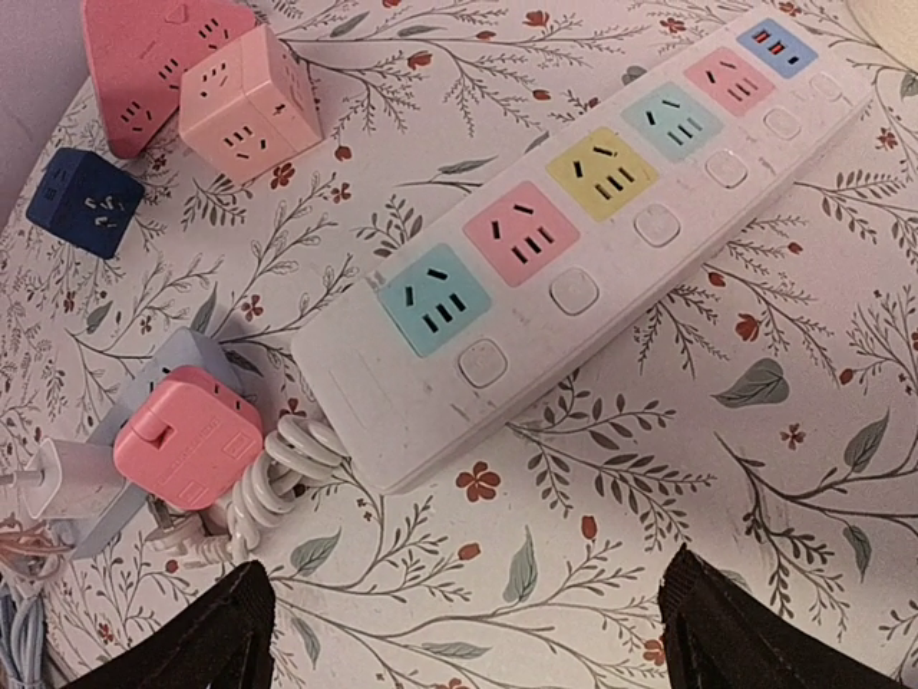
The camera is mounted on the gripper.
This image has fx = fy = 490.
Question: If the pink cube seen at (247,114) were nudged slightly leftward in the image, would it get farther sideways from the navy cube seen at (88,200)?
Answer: no

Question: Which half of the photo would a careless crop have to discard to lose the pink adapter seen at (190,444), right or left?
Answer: left

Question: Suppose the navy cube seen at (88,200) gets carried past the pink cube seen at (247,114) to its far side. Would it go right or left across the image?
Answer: right

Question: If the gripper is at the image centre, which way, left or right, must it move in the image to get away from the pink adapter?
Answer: right

